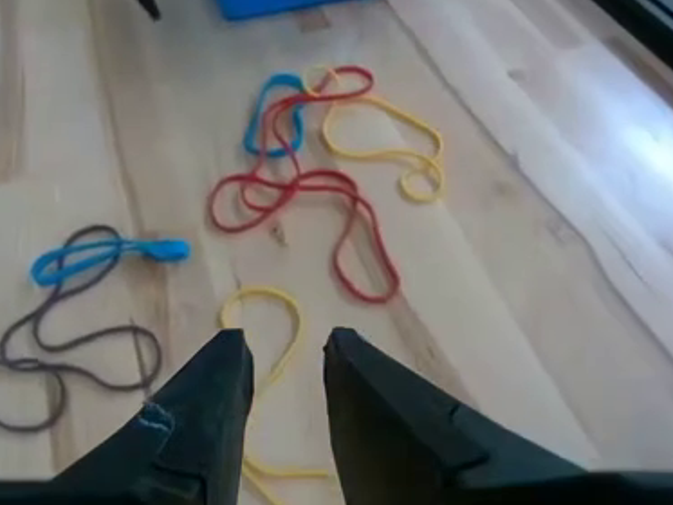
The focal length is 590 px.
the point at (643, 403)-to-point at (585, 116) depth gap ... 10.8cm
more distant of the point at (334, 302) / the point at (451, 410) ... the point at (334, 302)
the point at (300, 175) z-depth ... 33.6cm
